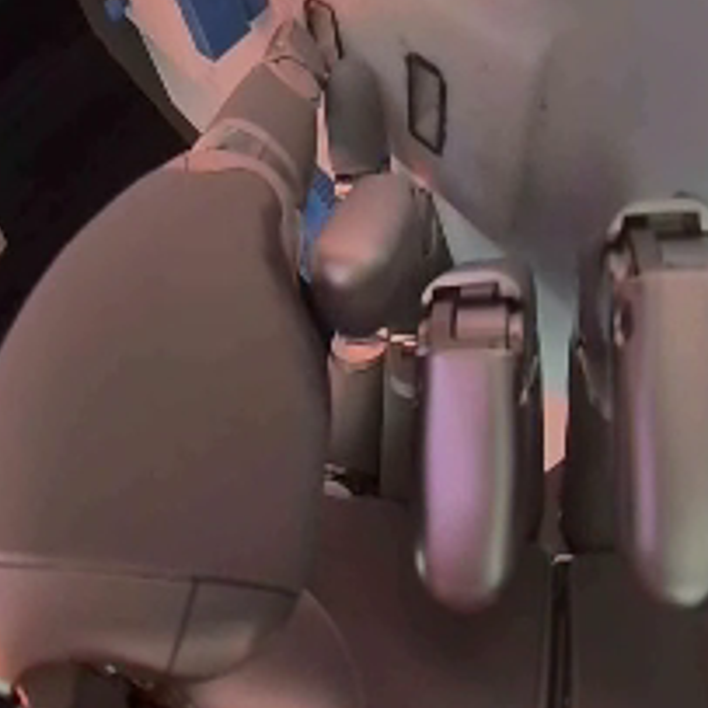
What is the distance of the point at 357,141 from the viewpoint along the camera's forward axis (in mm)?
120

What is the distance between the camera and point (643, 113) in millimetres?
67

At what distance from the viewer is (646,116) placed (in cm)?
6.7

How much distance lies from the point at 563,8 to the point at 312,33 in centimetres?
7.8

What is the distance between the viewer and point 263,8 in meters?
0.128

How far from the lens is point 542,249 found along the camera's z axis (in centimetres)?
11.0

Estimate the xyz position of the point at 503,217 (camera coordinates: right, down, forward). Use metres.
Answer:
(0.038, -0.026, 0.113)

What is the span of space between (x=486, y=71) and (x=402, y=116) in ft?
0.113

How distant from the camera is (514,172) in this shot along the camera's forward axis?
0.329ft

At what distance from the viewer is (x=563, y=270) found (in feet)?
0.357

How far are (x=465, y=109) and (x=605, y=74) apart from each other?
0.036 meters

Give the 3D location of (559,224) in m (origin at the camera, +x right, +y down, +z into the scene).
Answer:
(0.047, -0.022, 0.100)

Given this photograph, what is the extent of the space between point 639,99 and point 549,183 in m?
0.030

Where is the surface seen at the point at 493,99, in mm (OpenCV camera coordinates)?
(30, -41, 90)

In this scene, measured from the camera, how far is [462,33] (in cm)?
8.4

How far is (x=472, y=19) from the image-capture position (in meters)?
0.079
